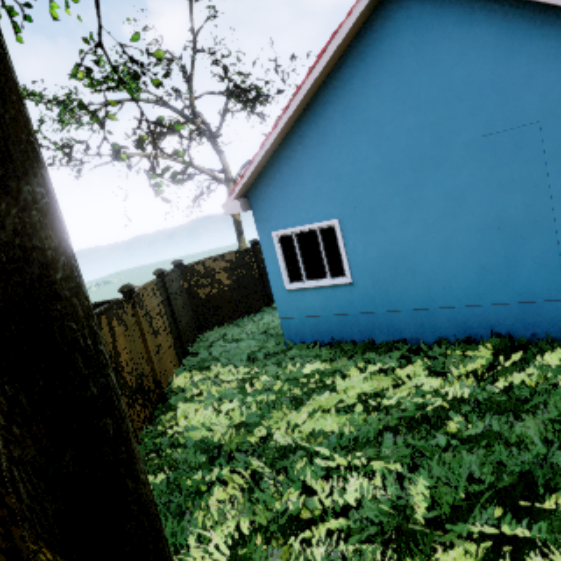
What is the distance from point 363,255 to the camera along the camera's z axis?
1175 centimetres

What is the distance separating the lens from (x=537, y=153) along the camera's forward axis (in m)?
8.82

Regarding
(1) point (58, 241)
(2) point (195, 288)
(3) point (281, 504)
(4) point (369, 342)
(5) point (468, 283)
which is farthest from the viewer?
(2) point (195, 288)

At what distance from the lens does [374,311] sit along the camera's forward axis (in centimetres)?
1192

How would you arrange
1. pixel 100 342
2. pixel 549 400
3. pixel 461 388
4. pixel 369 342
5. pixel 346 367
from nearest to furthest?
1. pixel 100 342
2. pixel 549 400
3. pixel 461 388
4. pixel 346 367
5. pixel 369 342

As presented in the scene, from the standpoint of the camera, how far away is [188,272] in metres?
18.3

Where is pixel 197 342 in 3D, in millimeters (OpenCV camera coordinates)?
(-2348, 1877, 17057)

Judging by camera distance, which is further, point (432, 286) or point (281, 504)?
point (432, 286)

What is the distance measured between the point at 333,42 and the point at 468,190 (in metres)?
3.76

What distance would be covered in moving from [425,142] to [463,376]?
14.2 ft

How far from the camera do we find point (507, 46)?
8768mm

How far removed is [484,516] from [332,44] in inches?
346

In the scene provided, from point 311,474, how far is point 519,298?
525 cm

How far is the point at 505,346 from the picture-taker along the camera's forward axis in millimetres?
9908

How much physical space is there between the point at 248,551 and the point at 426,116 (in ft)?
25.5

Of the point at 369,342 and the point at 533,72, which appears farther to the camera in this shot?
the point at 369,342

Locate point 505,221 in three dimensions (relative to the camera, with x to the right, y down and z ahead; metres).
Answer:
(3.98, -1.03, 9.45)

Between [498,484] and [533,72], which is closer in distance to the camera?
[498,484]

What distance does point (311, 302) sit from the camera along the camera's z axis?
517 inches

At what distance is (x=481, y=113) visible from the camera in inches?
367

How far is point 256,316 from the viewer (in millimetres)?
19228

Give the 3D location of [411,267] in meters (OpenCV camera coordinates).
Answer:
(2.66, -0.25, 11.02)

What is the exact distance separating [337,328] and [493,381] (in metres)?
4.50
